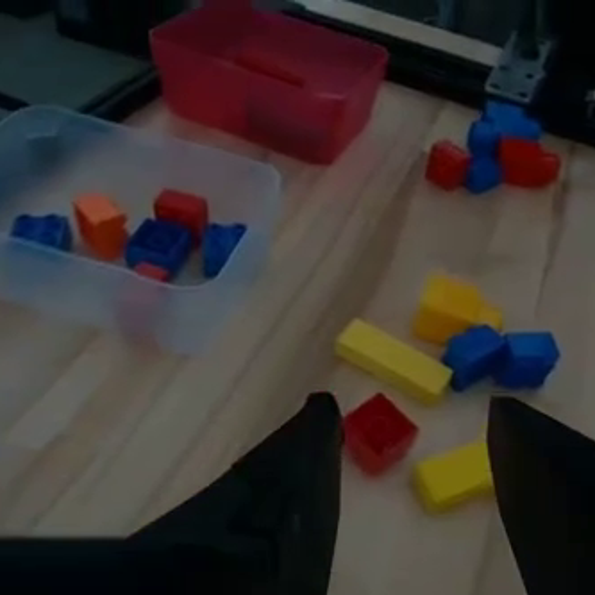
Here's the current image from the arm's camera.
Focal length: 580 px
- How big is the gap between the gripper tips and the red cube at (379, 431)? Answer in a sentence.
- The gap from the gripper tips to the red cube at (379, 431) is around 208 millimetres.
